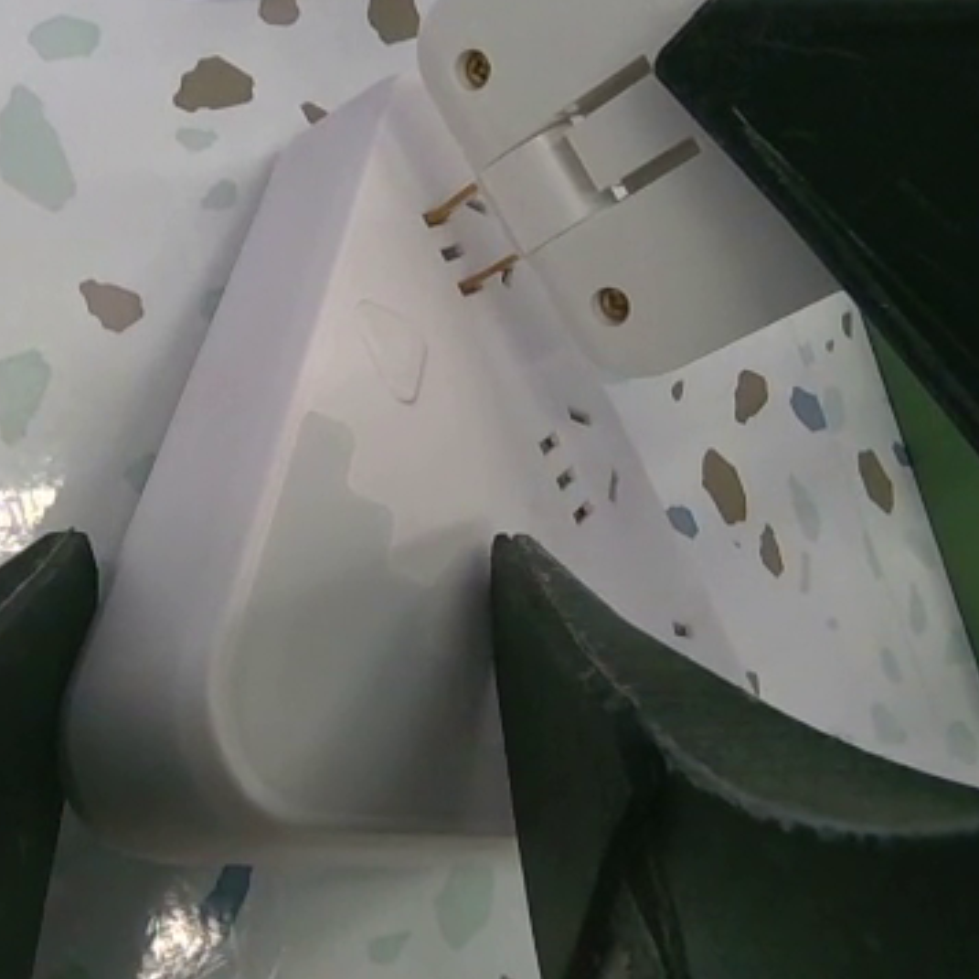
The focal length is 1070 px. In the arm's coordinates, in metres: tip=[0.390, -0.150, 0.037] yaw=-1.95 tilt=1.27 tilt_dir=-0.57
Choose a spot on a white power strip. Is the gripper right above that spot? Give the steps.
White power strip: at (283, 692)
Spot straight below the gripper: (287, 555)
Offset right in the image ~ -0.009 m
Offset up in the image ~ -0.021 m
Image right, in the arm's axes = (cos(yaw), sin(yaw)) = (cos(-1.95), sin(-1.95)) = (-0.370, -0.929)
Image up, in the arm's axes = (-sin(yaw), cos(yaw)) = (0.929, -0.370)
Move = offset right * image right + offset up * image up = -0.009 * (-0.370, -0.929) + (-0.021) * (0.929, -0.370) = (-0.016, 0.016) m
Goal = tip + move = (0.390, -0.150) + (-0.016, 0.016) = (0.374, -0.134) m
Distance to move = sqrt((-0.016)**2 + 0.016**2) = 0.023 m
Lined up (within 0.02 m)? 0.023 >= 0.02, so no
